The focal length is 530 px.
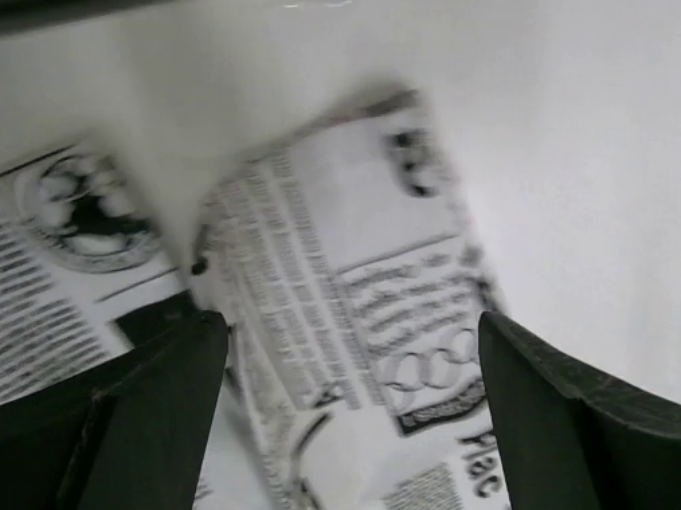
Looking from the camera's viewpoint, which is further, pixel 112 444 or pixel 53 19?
pixel 53 19

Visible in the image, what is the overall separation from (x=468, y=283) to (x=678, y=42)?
135 mm

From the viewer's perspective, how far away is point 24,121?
0.547ft

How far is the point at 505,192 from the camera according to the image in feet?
0.71

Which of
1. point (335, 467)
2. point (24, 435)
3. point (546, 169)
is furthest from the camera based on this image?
point (335, 467)

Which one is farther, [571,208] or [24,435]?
[571,208]

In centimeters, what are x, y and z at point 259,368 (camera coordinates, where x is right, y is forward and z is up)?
(-3.3, 21.7, -4.7)

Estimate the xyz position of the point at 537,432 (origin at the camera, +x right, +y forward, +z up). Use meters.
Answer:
(0.037, 0.096, -0.033)

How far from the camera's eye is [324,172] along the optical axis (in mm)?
195

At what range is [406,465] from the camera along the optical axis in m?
0.26

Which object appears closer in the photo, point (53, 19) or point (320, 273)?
point (53, 19)

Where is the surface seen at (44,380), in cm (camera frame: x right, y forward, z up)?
(-10.7, 19.5, -4.6)

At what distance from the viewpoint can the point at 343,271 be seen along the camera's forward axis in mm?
211

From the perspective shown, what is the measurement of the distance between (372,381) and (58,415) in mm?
168

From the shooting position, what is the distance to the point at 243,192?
0.625ft

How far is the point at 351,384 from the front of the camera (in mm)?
231

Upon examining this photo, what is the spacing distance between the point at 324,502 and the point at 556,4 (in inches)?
9.43

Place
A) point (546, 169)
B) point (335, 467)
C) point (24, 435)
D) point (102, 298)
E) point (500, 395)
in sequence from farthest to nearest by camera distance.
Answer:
point (335, 467), point (546, 169), point (102, 298), point (500, 395), point (24, 435)

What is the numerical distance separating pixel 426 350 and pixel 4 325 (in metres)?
0.16

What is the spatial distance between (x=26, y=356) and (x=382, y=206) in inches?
5.52

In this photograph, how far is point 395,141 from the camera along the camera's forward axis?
19.7cm

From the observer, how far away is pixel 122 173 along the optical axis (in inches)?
7.02

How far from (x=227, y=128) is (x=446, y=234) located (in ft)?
0.31
